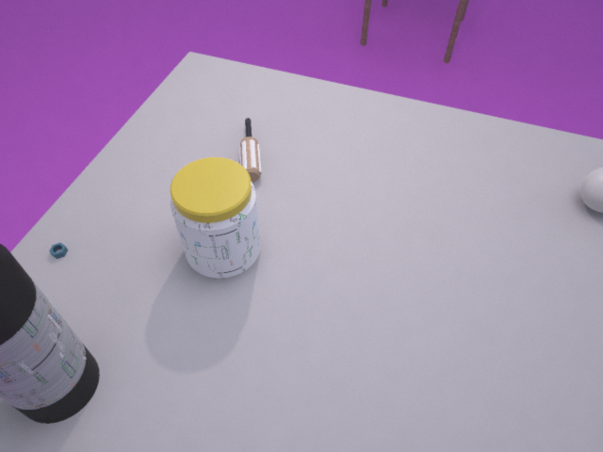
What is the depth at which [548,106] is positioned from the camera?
76.45 inches

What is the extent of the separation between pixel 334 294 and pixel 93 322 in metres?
0.260

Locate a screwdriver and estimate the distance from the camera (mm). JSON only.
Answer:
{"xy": [251, 153], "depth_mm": 645}

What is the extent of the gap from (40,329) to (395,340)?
0.330 metres

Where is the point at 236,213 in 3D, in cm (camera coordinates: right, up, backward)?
(-6.5, 1.3, -48.0)

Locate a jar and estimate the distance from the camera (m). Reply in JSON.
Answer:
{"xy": [216, 217], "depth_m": 0.470}

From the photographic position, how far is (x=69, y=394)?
0.434m

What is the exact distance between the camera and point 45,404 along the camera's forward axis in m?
0.422

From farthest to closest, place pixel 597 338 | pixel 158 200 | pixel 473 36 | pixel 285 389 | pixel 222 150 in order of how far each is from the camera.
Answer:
pixel 473 36 → pixel 222 150 → pixel 158 200 → pixel 597 338 → pixel 285 389

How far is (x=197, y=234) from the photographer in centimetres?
48.7

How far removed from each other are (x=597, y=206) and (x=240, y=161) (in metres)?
0.453

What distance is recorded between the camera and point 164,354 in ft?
1.631

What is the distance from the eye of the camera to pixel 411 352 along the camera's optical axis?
50.0 cm

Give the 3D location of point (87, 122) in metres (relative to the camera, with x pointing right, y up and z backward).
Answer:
(-0.821, 0.395, -1.862)

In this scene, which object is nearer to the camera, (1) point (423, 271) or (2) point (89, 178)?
(1) point (423, 271)

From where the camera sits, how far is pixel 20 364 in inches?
14.48

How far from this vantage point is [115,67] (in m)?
2.092

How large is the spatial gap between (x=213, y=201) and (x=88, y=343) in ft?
0.658

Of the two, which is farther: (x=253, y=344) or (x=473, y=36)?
(x=473, y=36)
